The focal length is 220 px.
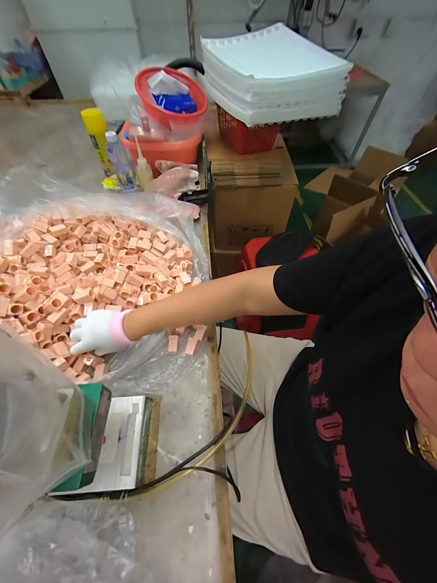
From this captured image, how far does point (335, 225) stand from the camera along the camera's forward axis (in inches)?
41.30

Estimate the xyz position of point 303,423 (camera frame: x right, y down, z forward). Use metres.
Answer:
(0.130, 0.201, 0.339)

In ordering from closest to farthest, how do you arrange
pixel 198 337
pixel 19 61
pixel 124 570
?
pixel 124 570 → pixel 198 337 → pixel 19 61

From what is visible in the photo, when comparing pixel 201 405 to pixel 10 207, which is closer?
pixel 201 405

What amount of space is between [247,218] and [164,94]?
491 mm

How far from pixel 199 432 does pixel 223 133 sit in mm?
1022

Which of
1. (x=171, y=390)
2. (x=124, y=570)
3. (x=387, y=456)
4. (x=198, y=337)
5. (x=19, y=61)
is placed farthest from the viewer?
(x=19, y=61)

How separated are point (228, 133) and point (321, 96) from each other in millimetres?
386

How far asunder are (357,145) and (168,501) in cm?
241.3

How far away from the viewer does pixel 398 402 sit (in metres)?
0.210

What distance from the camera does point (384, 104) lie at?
153.9 centimetres

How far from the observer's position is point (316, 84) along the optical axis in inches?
23.21

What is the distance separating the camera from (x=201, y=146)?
778mm

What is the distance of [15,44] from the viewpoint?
4.869ft

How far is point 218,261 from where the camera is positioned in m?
1.071

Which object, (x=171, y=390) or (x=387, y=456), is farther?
(x=171, y=390)

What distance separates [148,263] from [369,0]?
2.043 metres

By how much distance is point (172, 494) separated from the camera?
34.6 cm

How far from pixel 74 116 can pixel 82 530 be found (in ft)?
5.393

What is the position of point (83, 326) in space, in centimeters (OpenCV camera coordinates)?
(-25.3, 6.6, 41.7)

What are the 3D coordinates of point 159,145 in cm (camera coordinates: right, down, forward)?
(-19.3, -48.2, 73.1)

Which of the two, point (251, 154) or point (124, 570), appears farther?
point (251, 154)

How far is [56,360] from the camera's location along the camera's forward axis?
41.1cm
